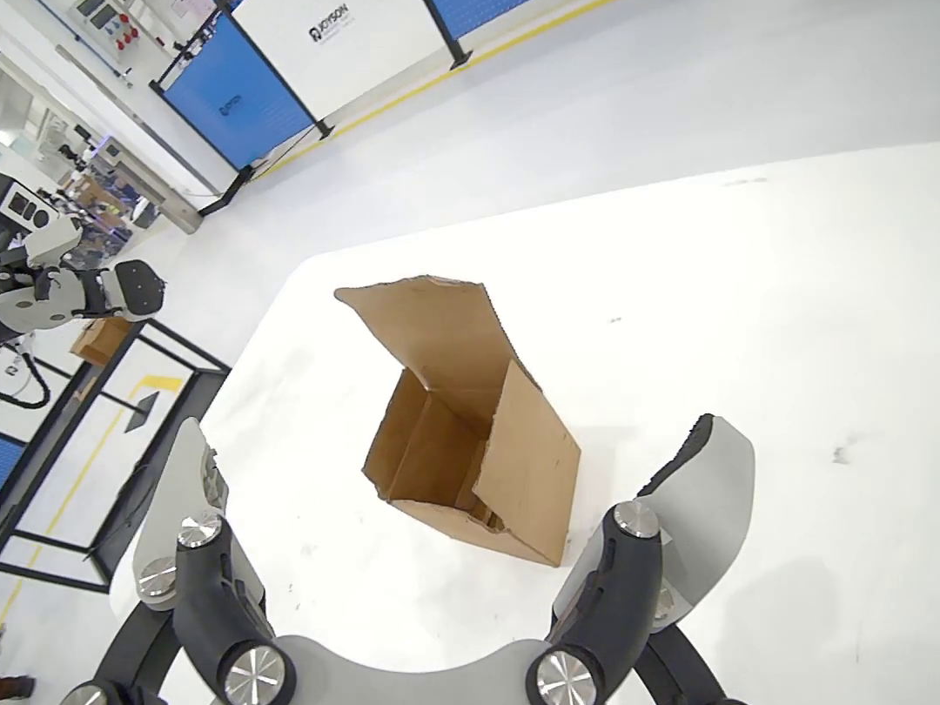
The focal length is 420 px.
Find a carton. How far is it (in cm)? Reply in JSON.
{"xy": [462, 437], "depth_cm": 31.5}
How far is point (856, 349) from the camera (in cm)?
21.6
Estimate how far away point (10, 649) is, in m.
2.013
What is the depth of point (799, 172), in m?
0.284
